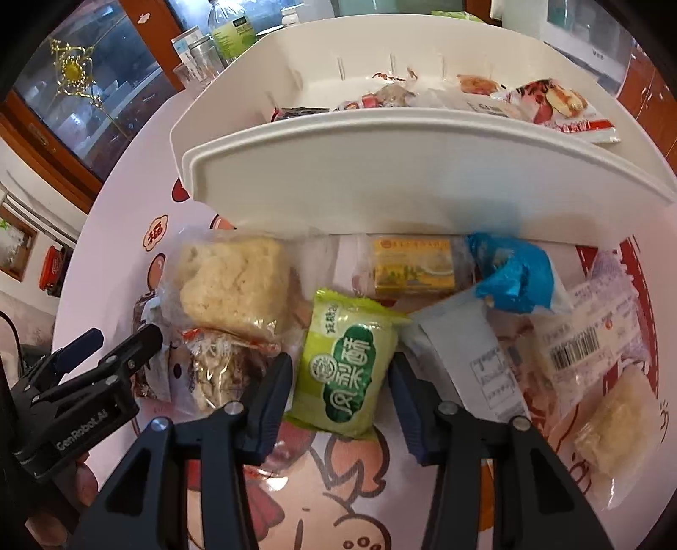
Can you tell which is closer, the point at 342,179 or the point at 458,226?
the point at 342,179

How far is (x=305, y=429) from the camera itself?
11.1 cm

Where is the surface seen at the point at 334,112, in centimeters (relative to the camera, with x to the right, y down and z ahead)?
(-0.2, -5.9, 7.1)

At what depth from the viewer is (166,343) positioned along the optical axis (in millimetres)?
147

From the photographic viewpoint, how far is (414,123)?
2.71 inches

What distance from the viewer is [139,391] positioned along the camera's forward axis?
142 millimetres

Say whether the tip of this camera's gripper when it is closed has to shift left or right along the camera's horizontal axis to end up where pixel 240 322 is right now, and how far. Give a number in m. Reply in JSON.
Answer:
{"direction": "left", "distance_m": 0.047}

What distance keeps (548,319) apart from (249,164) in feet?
0.49

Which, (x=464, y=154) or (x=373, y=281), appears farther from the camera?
(x=373, y=281)

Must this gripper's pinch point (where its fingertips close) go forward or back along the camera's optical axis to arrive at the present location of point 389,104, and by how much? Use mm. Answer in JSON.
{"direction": "forward", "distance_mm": 30}

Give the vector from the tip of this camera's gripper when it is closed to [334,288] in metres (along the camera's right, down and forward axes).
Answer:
(-0.004, -0.038, 0.017)

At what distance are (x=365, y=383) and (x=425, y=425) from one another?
0.129 ft

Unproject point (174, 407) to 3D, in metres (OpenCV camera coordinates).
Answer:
(-0.114, 0.080, 0.139)

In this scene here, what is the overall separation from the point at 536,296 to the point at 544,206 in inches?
2.05

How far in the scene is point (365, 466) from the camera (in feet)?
0.36

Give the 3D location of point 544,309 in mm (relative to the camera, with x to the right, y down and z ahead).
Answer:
(86, 8, 83)

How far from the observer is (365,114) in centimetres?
7.0

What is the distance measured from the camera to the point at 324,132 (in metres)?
0.08

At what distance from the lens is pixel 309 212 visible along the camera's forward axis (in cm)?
12.9

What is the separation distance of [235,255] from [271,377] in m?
0.07

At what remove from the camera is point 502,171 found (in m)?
0.08

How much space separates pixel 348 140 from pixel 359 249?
0.08 metres

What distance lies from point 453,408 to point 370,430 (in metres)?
0.05

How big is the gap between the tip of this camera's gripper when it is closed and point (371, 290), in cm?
4.3

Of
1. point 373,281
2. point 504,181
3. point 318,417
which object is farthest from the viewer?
point 373,281

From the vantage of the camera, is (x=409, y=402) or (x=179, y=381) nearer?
(x=409, y=402)

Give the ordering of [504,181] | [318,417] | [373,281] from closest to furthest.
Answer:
[504,181] < [318,417] < [373,281]
